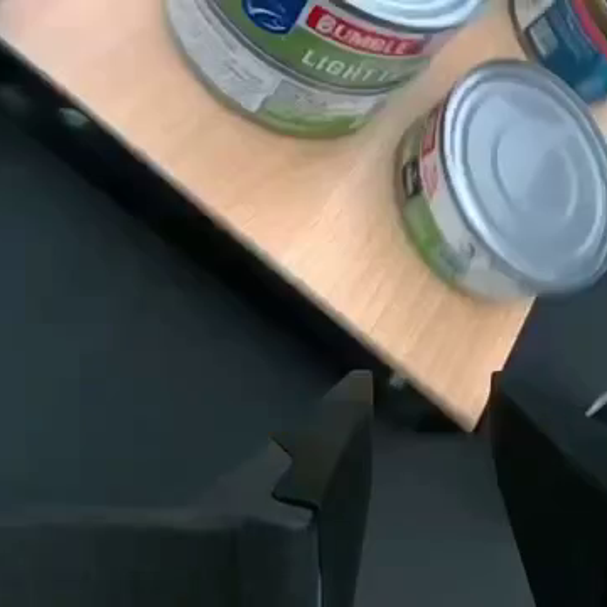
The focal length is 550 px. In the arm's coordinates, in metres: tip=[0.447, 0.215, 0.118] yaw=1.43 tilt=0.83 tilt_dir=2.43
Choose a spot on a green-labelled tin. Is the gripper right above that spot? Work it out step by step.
Green-labelled tin: at (359, 44)
Spot straight below the gripper: (251, 443)
Gap right in the image ≈ -0.012 m, ignoring height (the point only appears right of the landing spot because of the viewpoint)
Gap up in the image ≈ 0.093 m
Image right, in the arm's axes = (cos(yaw), sin(yaw)) = (cos(1.43), sin(1.43)) = (0.140, 0.990)
Image up, in the arm's axes = (-sin(yaw), cos(yaw)) = (-0.990, 0.140)
Move = gap right * image right + gap up * image up = -0.012 * (0.140, 0.990) + 0.093 * (-0.990, 0.140) = (-0.094, 0.001) m
New position = tip + move = (0.447, 0.215) + (-0.094, 0.001) = (0.353, 0.216) m
Length of the move = sqrt((-0.094)^2 + 0.001^2) = 0.094 m
Lined up (within 0.02 m)? 0.094 >= 0.02, so no
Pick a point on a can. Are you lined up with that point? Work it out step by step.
Can: at (508, 177)
Spot straight below the gripper: (251, 443)
Gap right in the image ≈ 0.057 m
Gap up in the image ≈ 0.087 m
Image right, in the arm's axes = (cos(yaw), sin(yaw)) = (cos(1.43), sin(1.43)) = (0.140, 0.990)
Image up, in the arm's axes = (-sin(yaw), cos(yaw)) = (-0.990, 0.140)
Move = gap right * image right + gap up * image up = 0.057 * (0.140, 0.990) + 0.087 * (-0.990, 0.140) = (-0.078, 0.069) m
New position = tip + move = (0.447, 0.215) + (-0.078, 0.069) = (0.369, 0.284) m
Length of the move = sqrt((-0.078)^2 + 0.069^2) = 0.104 m
Lined up (within 0.02 m)? 0.104 >= 0.02, so no
